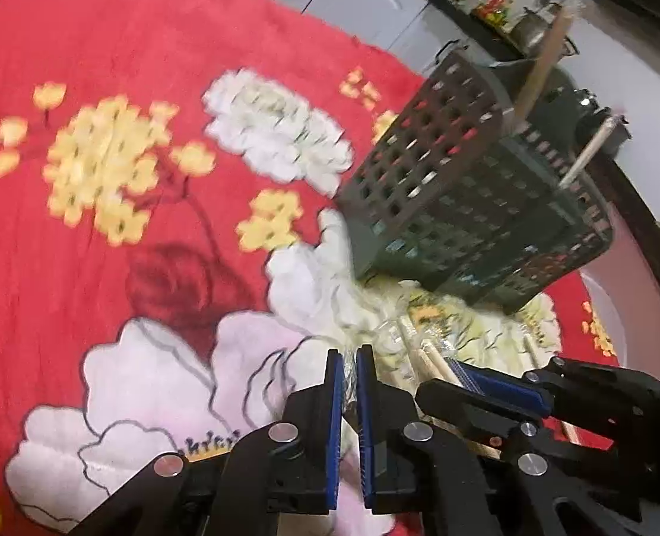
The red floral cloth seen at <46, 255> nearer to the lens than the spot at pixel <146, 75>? Yes.
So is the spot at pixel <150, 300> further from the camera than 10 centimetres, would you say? Yes.
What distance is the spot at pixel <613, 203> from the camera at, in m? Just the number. 0.504
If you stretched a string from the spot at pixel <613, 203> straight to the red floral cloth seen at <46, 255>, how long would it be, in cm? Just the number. 73.9
